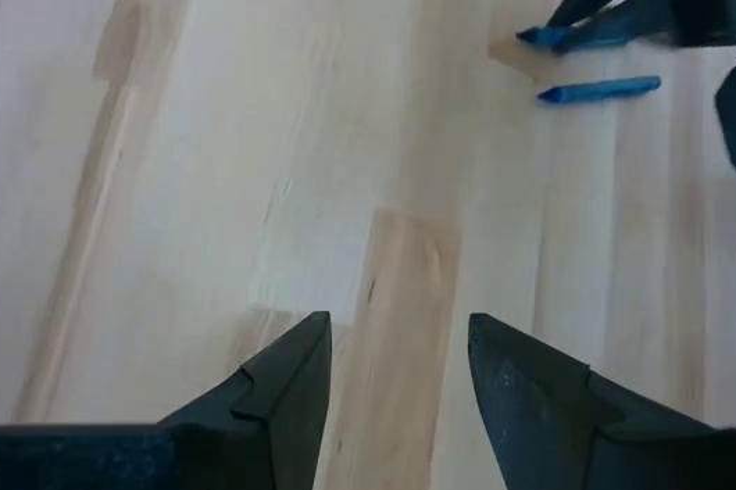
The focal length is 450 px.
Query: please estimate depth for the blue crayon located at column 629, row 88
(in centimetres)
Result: 25 cm
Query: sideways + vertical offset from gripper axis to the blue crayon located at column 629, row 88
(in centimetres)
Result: right: 14 cm, up: 6 cm
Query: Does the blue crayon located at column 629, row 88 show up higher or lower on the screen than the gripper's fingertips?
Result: higher
